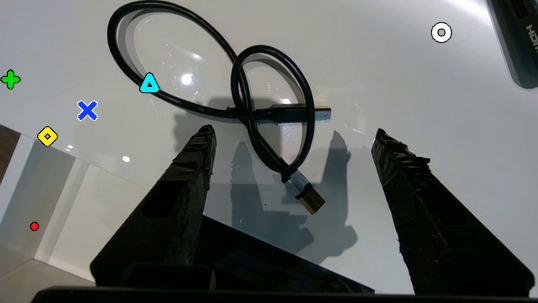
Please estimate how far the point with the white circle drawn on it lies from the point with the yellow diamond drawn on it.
25.5cm
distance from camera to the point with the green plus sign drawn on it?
16.3cm
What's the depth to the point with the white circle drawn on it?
17.0cm
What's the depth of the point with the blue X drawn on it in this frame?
16.6cm
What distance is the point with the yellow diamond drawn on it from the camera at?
16.5cm
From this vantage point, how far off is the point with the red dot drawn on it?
25.8cm
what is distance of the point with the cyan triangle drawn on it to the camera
15.9cm
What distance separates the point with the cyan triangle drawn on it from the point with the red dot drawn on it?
21.6cm
